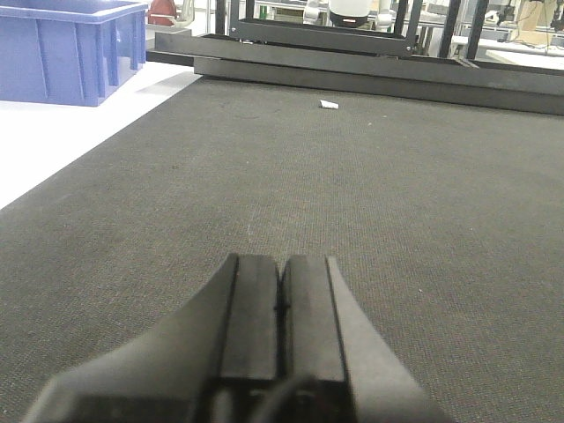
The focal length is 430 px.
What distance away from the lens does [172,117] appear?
713 mm

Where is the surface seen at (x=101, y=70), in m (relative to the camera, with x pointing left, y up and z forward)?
(0.303, 0.217, 0.783)

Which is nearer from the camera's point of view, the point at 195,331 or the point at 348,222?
the point at 195,331

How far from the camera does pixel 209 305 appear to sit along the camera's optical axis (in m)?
0.092

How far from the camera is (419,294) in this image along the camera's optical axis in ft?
1.087

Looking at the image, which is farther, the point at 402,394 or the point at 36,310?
the point at 36,310

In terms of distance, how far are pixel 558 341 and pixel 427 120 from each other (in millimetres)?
578

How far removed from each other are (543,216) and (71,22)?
0.749 meters

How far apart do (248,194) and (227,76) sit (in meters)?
0.589

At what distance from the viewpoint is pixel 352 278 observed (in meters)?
0.343

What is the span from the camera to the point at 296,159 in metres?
0.579

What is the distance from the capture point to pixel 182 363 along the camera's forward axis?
6.9 cm

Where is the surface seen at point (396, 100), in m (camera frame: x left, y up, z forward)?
(-0.269, 0.199, 0.942)

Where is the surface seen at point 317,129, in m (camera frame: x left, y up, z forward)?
(-0.075, 0.103, 0.711)

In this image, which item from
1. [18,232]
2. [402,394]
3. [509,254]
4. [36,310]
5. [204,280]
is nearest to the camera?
[402,394]

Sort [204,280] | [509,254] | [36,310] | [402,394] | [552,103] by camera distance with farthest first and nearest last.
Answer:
[552,103] → [509,254] → [204,280] → [36,310] → [402,394]

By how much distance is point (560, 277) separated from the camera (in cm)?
37.2

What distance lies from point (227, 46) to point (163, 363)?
3.176ft

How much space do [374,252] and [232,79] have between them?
0.715m

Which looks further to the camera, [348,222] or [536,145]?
[536,145]

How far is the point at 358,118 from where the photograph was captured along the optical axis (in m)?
0.787

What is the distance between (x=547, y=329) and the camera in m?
0.309

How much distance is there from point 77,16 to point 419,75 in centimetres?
67.4
